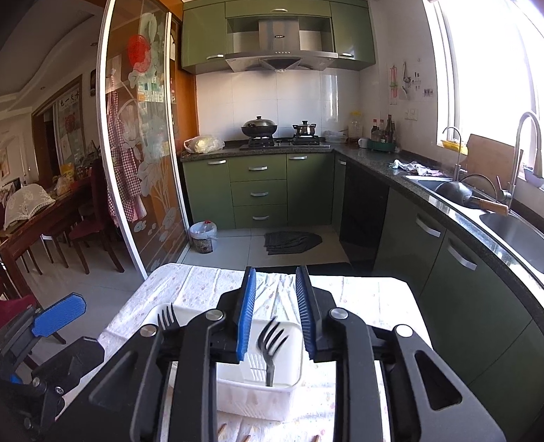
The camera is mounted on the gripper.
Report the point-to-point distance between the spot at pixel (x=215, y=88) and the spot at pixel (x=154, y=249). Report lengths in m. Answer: Approx. 1.68 m.
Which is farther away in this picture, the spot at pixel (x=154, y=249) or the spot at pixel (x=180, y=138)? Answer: The spot at pixel (x=180, y=138).
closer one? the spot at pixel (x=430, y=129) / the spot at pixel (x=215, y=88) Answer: The spot at pixel (x=430, y=129).
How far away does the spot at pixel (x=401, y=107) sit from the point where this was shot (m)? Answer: Approx. 1.35 m.
